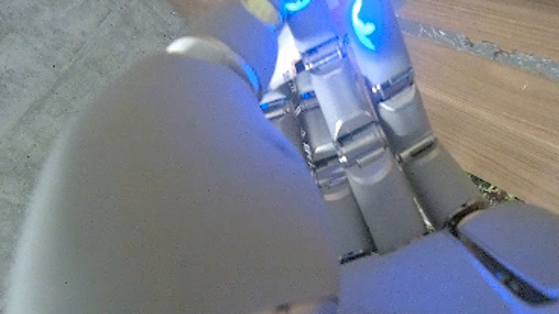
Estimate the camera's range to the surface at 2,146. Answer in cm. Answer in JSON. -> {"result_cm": 107.0}
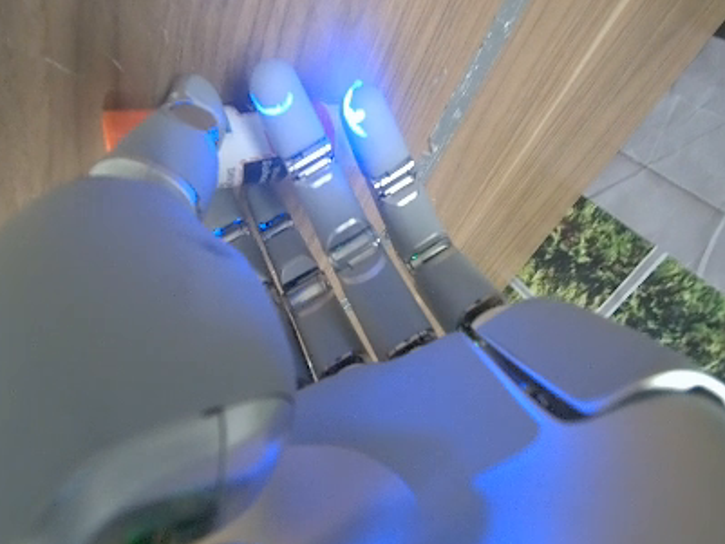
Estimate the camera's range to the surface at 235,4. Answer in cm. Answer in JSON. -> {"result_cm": 12.8}
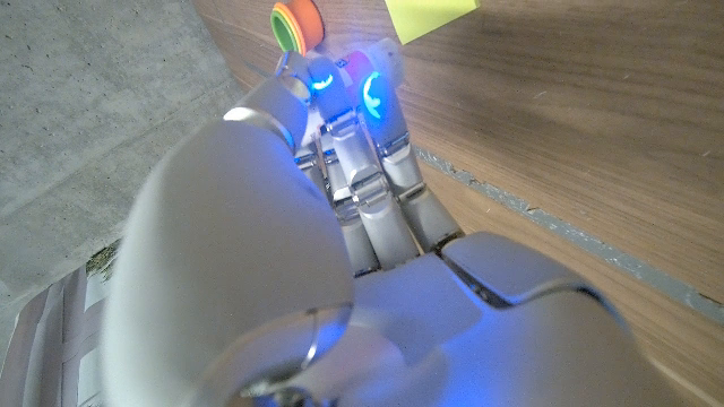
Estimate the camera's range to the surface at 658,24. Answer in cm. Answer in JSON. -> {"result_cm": 11.6}
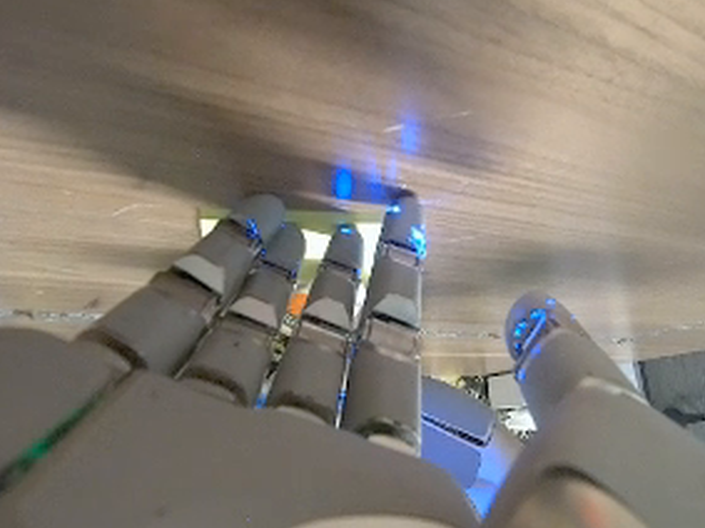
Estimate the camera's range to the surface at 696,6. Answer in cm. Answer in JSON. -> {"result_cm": 11.4}
